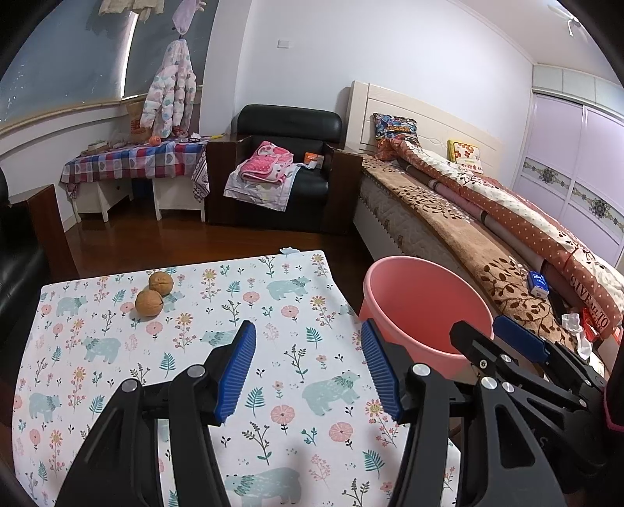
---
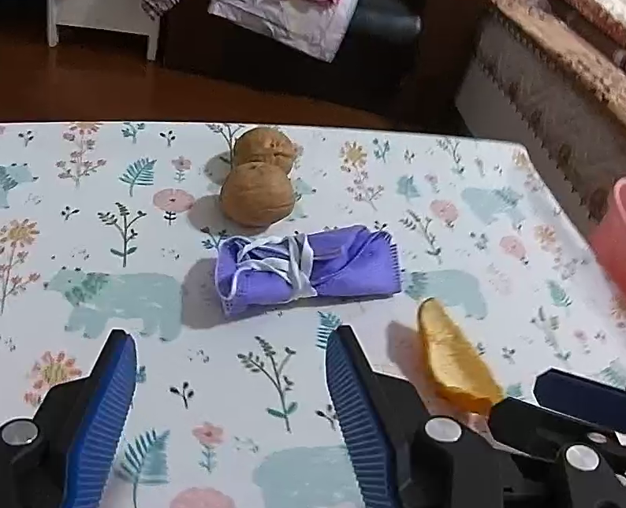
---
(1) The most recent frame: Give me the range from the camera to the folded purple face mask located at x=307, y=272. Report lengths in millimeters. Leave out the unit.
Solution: 224
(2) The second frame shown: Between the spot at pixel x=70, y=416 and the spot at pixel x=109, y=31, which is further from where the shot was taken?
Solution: spot at pixel x=109, y=31
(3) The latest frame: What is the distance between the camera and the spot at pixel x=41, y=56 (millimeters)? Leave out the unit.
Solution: 1293
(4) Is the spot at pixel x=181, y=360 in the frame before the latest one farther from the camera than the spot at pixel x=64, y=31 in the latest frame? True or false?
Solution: false
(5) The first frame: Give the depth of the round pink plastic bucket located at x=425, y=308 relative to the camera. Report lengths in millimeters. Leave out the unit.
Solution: 422
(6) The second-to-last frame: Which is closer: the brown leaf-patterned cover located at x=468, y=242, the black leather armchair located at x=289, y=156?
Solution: brown leaf-patterned cover
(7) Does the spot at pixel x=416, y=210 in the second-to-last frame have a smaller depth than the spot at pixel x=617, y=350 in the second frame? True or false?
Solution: false
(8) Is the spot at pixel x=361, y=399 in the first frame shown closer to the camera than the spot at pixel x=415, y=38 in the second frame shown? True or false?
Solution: true
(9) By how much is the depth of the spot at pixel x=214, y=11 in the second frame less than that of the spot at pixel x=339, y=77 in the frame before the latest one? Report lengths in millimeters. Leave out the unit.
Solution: 331
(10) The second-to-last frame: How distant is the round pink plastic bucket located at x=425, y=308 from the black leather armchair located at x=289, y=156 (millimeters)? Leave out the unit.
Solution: 1344
